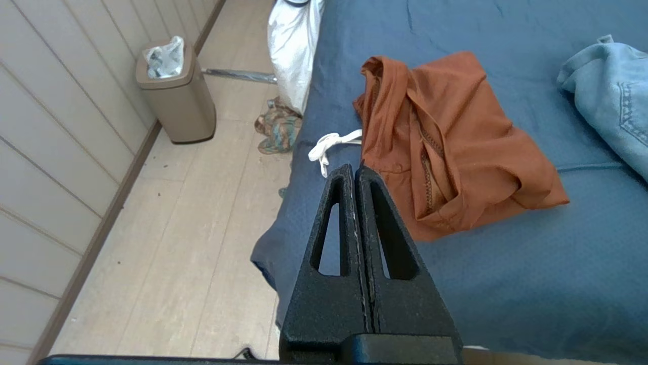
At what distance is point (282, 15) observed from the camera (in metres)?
0.950

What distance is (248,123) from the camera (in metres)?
1.316

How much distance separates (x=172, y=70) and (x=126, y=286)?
69.8cm

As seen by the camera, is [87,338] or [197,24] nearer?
[87,338]

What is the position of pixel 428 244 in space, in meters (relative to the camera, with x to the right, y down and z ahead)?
(0.134, 0.073, 0.423)

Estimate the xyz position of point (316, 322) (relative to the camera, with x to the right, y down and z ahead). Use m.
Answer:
(-0.002, 0.030, 0.073)

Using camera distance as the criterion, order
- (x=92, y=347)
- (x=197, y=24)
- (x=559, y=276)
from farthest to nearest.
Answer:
(x=197, y=24)
(x=92, y=347)
(x=559, y=276)

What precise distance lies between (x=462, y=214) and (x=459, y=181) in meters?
0.038

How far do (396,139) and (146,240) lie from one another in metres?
0.956

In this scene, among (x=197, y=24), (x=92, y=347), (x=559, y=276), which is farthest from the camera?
(x=197, y=24)

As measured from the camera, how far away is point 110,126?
41.35 inches

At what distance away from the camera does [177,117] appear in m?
1.163

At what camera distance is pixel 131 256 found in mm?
1052

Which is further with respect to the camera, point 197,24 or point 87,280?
point 197,24

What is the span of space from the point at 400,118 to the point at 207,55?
1.337 m

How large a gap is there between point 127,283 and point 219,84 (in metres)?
0.866

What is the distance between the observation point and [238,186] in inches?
46.10

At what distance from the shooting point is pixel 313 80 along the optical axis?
660 mm

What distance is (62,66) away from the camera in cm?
85.9

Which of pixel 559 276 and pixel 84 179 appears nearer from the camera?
pixel 559 276

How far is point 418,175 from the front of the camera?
1.280 ft

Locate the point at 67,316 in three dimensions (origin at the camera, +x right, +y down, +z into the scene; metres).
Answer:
(-0.766, 0.388, 0.985)

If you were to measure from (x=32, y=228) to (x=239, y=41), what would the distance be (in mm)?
1118
